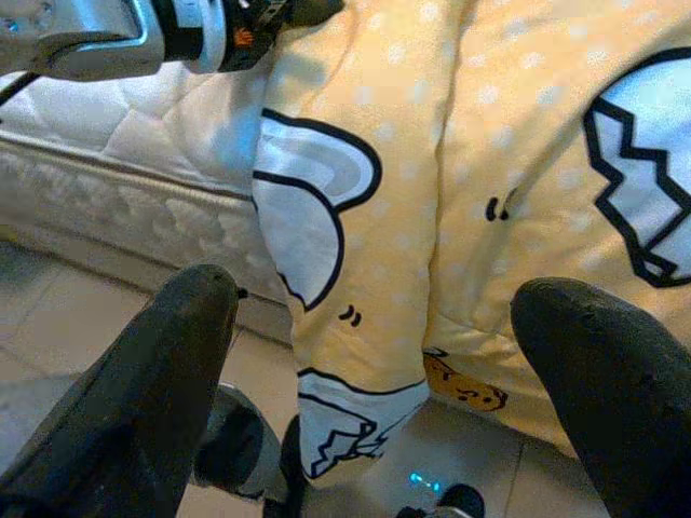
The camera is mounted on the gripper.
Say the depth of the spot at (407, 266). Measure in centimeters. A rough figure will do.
28
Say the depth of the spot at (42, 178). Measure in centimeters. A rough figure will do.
53
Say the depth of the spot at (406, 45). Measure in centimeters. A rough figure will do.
25
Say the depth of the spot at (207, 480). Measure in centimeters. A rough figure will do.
43
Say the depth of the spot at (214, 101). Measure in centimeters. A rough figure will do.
34
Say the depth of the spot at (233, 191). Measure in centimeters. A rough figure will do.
36
